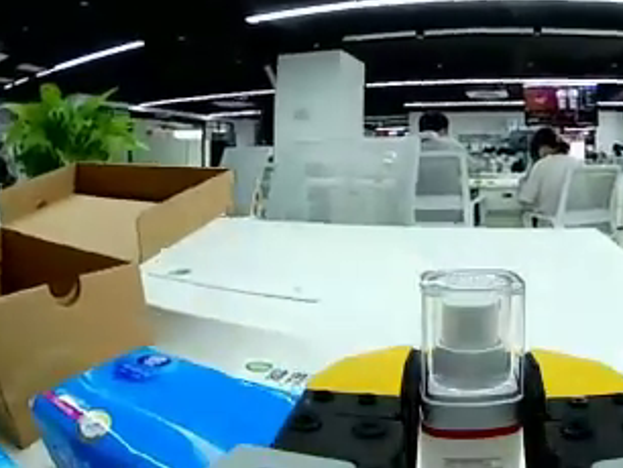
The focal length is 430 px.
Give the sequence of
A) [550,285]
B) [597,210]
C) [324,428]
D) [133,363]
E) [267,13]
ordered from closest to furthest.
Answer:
[324,428]
[133,363]
[550,285]
[597,210]
[267,13]

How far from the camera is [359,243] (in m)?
0.892

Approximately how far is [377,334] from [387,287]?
0.530 ft

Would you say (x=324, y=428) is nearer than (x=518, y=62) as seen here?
Yes

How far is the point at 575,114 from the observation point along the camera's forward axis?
2731 millimetres

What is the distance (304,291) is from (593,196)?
2.411m

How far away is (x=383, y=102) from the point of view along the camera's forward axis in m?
4.830

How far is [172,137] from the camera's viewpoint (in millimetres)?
5588

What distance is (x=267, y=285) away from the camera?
59.2 centimetres

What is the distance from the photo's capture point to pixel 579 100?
269.2cm

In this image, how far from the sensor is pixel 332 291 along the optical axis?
562 mm

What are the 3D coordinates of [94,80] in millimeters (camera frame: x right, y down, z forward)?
(-3491, -2029, 5671)

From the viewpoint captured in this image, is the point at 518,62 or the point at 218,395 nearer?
the point at 218,395

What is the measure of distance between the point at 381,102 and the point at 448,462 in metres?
5.064

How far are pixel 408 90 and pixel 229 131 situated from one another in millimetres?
2381

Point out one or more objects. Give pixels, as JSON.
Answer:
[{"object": "small clear-capped white bottle", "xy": [469, 466]}]

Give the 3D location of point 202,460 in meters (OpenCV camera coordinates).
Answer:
(-0.047, 0.083, 0.140)

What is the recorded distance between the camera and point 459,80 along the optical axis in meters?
4.430
